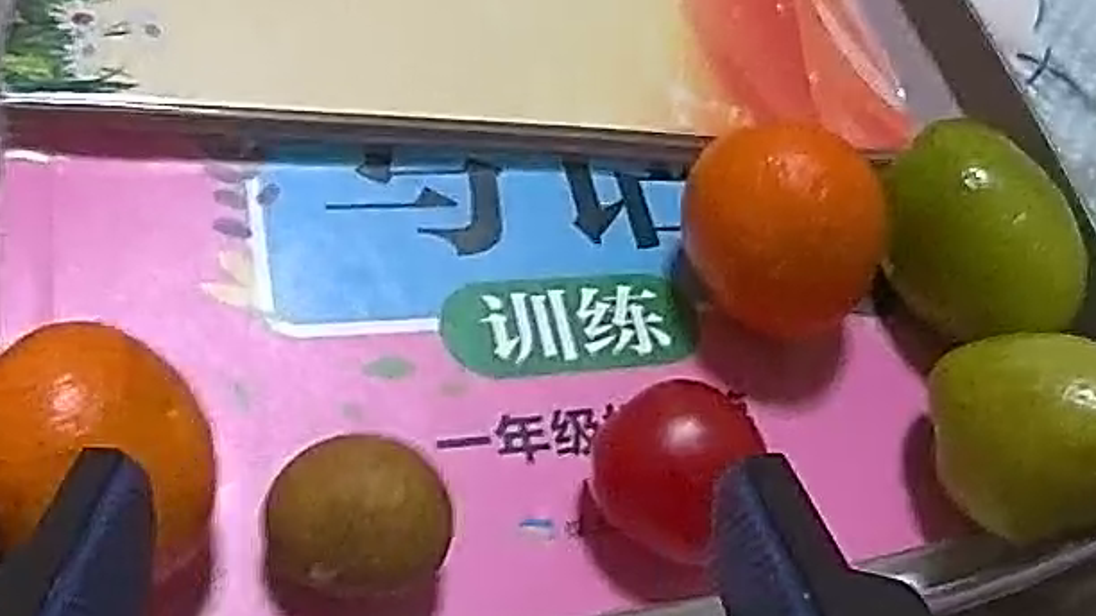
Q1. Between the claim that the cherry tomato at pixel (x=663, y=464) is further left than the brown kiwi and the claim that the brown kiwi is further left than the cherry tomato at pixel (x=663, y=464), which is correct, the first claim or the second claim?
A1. the second claim

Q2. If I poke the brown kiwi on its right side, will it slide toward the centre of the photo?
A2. no

